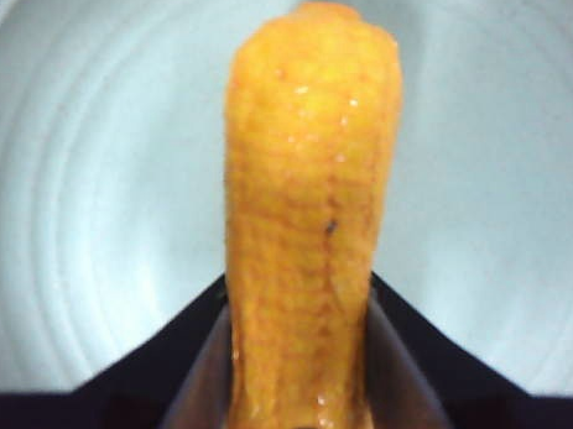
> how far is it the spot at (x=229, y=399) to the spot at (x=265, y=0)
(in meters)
0.10 meters
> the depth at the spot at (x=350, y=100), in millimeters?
96 millimeters
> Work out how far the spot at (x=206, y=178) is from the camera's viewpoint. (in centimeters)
15 centimeters
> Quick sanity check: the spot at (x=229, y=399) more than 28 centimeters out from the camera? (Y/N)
N
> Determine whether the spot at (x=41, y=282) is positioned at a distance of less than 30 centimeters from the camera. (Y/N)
Y
